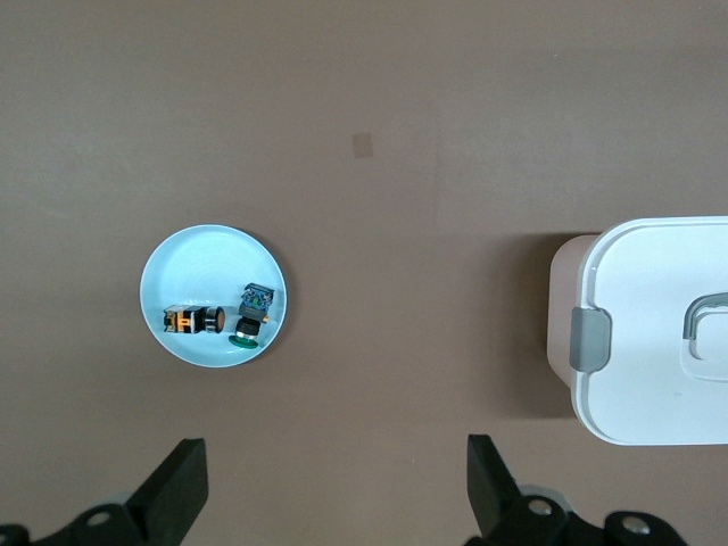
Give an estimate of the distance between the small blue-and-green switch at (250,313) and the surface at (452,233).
roughly 275 mm
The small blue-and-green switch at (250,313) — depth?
Close to 548 mm.
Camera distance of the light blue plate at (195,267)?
It's roughly 568 mm from the lens.
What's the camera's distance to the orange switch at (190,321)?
I'd say 541 mm.
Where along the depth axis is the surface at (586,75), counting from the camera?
It's 545 mm away.
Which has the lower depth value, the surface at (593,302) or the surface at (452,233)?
The surface at (593,302).
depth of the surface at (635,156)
The depth is 560 mm.
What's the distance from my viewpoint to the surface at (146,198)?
Depth: 556 mm.
